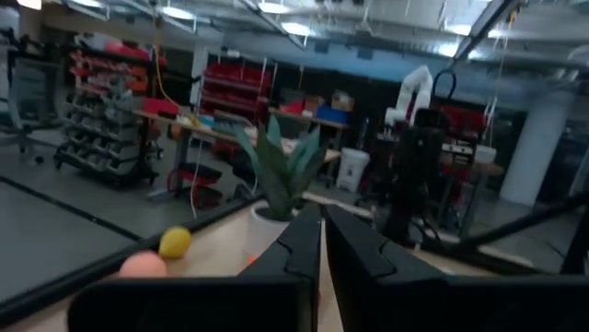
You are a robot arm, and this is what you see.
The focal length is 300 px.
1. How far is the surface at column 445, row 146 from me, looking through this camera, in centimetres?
I'd say 56.7 centimetres.
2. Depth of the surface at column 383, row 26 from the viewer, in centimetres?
413.6 centimetres.
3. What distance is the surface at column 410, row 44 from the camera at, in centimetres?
The surface at column 410, row 44 sits about 442.1 centimetres away.
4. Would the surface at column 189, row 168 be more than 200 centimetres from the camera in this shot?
yes
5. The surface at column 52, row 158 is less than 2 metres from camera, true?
no
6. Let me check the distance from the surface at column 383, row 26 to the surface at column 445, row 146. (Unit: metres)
Around 4.170 metres, point to point.
